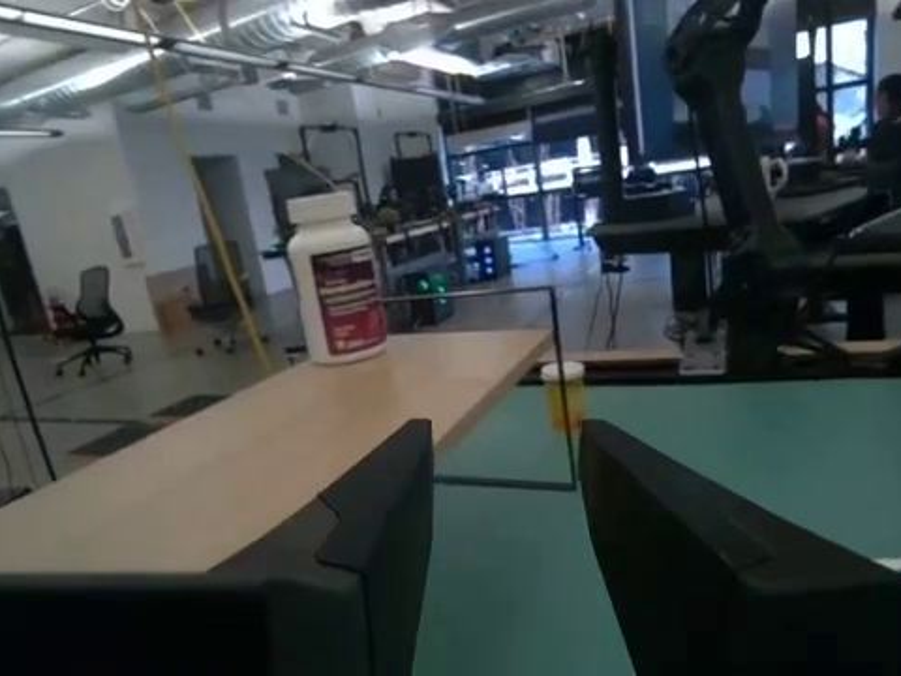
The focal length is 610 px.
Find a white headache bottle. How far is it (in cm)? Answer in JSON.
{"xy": [331, 260], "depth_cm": 46.2}
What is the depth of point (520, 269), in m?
4.40
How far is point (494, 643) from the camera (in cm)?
36.3
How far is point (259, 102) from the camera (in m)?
4.88
